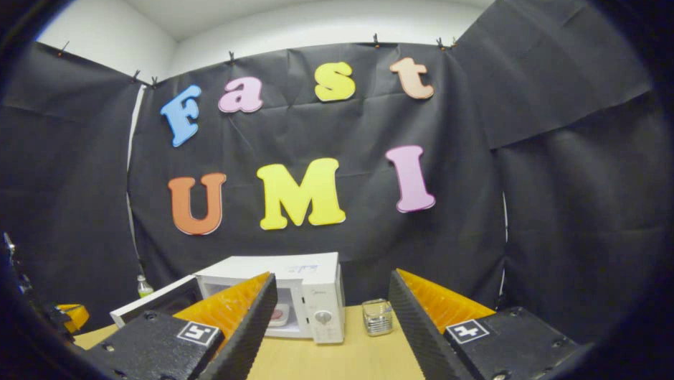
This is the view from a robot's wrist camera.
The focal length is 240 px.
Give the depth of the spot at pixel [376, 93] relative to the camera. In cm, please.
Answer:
about 93.8 cm
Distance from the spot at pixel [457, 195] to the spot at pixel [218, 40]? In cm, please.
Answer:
about 211.9 cm
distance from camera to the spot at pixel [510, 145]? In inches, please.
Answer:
about 29.3 in
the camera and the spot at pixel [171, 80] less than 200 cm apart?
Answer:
yes
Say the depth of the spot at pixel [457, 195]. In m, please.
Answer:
about 0.885 m
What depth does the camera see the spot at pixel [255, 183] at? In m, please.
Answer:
about 0.897 m
